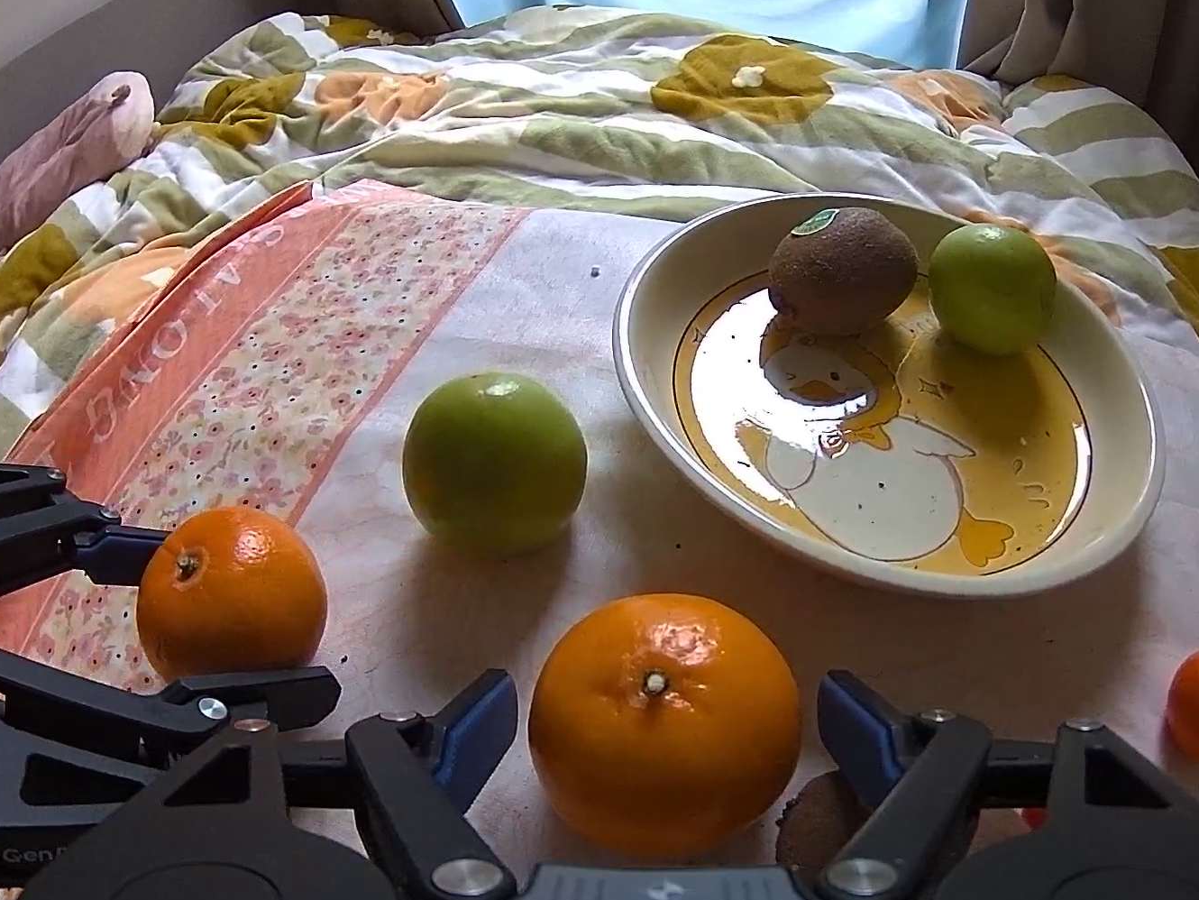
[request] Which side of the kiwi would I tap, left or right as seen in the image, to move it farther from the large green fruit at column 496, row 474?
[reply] Left
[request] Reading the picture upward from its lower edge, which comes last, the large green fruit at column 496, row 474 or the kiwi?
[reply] The kiwi
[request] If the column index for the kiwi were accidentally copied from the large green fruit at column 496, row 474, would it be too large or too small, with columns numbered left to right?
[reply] Too small
